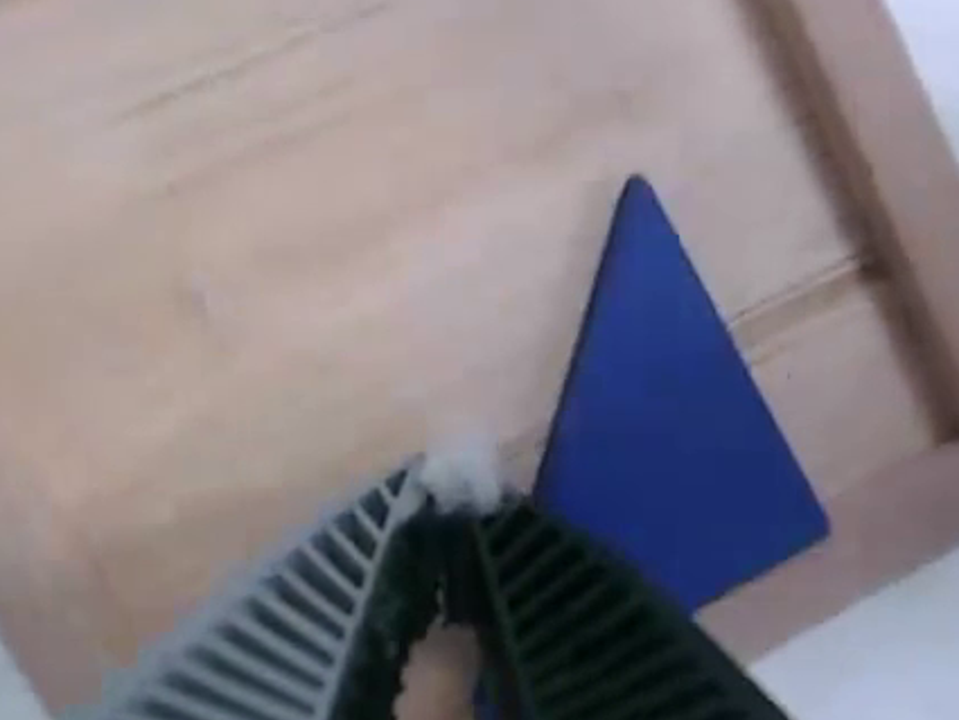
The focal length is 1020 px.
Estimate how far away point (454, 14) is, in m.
0.119
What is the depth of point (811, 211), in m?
0.125
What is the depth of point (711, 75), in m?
0.122
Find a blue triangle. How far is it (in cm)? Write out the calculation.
Pixel: (671, 463)
Edge pixels: (541, 459), (738, 353)
Size in the image = sqrt((738 - 541)^2 + (459 - 353)^2) = 224 px
Actual size: about 2.7 cm
Distance from the camera = focal length * actual size / size in the image = 1020 * 2.7 / 224 = 12.3 cm
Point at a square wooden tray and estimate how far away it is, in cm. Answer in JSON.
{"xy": [220, 104], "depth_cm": 11.7}
